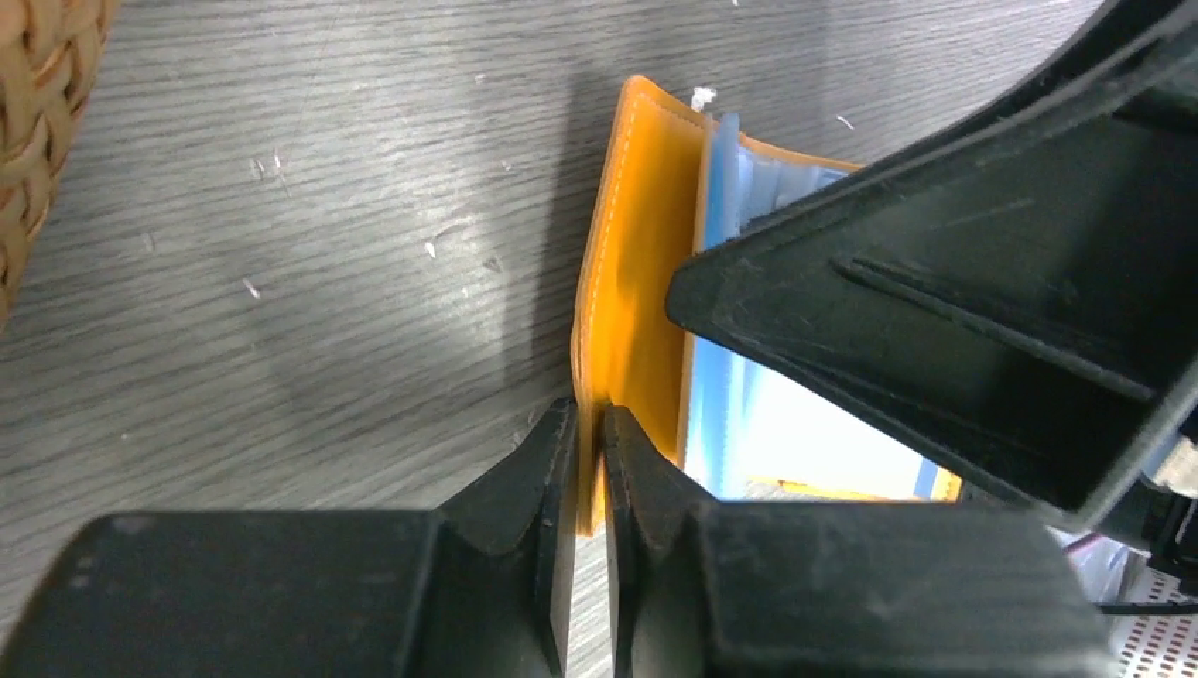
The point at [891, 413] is 7.5 cm above the table.
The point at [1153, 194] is 9.9 cm above the table.
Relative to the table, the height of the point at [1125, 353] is 10.1 cm.
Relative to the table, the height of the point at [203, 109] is 0.0 cm.
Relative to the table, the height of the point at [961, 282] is 7.9 cm.
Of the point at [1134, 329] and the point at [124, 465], the point at [1134, 329] is higher.
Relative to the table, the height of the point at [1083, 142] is 9.1 cm.
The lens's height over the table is 12.6 cm.
